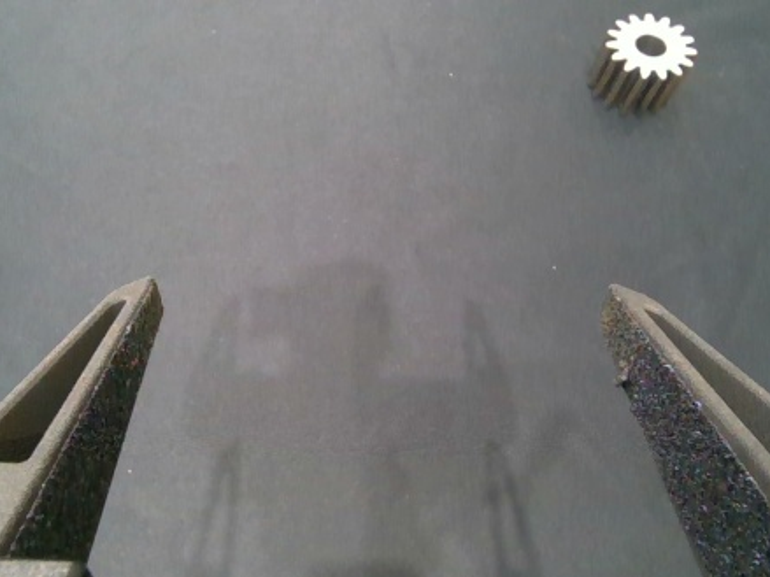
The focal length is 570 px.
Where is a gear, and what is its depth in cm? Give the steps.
Pixel: (642, 64)
Endpoints: (606, 43), (678, 83)
Size in the image = sqrt((678 - 606)^2 + (83 - 43)^2) = 82 px
True size: about 3.9 cm
Depth = focal length * true size / size in the image = 570 * 3.9 / 82 = 27.1 cm
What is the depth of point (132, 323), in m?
0.105
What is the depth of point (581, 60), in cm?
30.2
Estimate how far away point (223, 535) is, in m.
0.218
